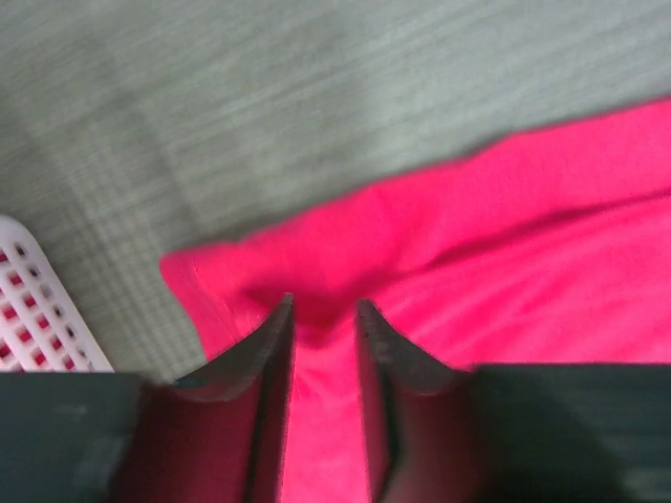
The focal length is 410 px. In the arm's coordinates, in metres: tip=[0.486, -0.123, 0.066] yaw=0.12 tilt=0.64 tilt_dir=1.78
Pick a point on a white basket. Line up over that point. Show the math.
White basket: pixel (45, 335)
Spot straight below the gripper: (335, 268)
Offset right in the picture ≈ -0.119 m
Offset up in the picture ≈ -0.020 m
Picture right, in the arm's axes = (cos(yaw), sin(yaw)) = (cos(0.12), sin(0.12)) = (0.993, 0.120)
Picture up, in the arm's axes = (-sin(yaw), cos(yaw)) = (-0.120, 0.993)
Move = offset right * picture right + offset up * picture up = -0.119 * (0.993, 0.120) + (-0.020) * (-0.120, 0.993) = (-0.116, -0.034) m
New position = tip + move = (0.486, -0.123) + (-0.116, -0.034) = (0.370, -0.157) m
Distance to move = sqrt((-0.116)^2 + (-0.034)^2) = 0.121 m
Lined up already (within 0.02 m)? 0.121 >= 0.02, so no
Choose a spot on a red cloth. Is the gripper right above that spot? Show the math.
Red cloth: pixel (525, 250)
Spot straight below the gripper: (335, 268)
Offset right in the picture ≈ 0.086 m
Offset up in the picture ≈ 0.011 m
Picture right, in the arm's axes = (cos(yaw), sin(yaw)) = (cos(0.12), sin(0.12)) = (0.993, 0.120)
Picture up, in the arm's axes = (-sin(yaw), cos(yaw)) = (-0.120, 0.993)
Move = offset right * picture right + offset up * picture up = 0.086 * (0.993, 0.120) + 0.011 * (-0.120, 0.993) = (0.084, 0.021) m
New position = tip + move = (0.486, -0.123) + (0.084, 0.021) = (0.570, -0.102) m
Distance to move = sqrt(0.084^2 + 0.021^2) = 0.087 m
Lined up (within 0.02 m)? 0.087 >= 0.02, so no
